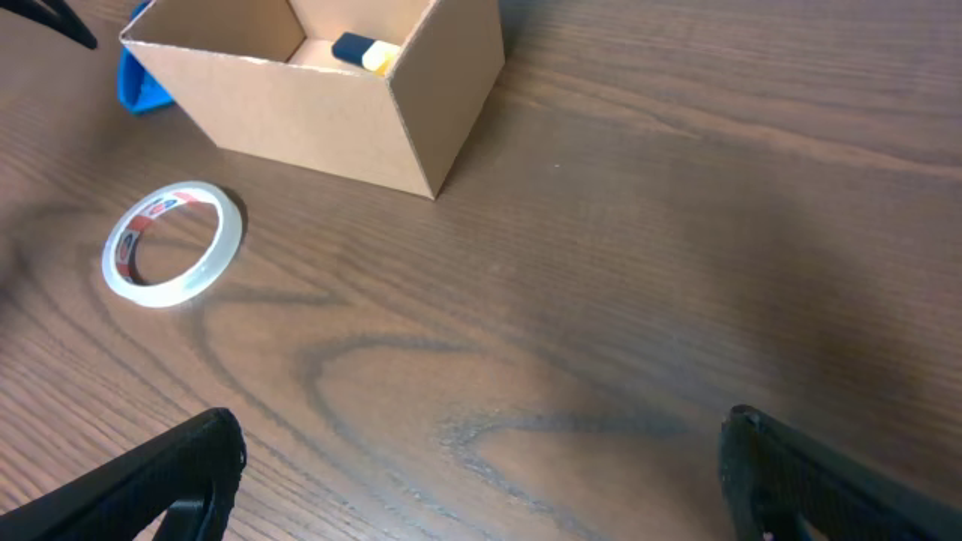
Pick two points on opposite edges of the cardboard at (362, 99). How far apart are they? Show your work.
Actual size ~ 20.7 cm
Edge pixels: (176, 99), (484, 99)
Size in pixels = 484 - 176 = 308 px
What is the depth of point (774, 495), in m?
0.080
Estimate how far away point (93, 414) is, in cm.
28.7
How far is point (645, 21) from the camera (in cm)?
36.9
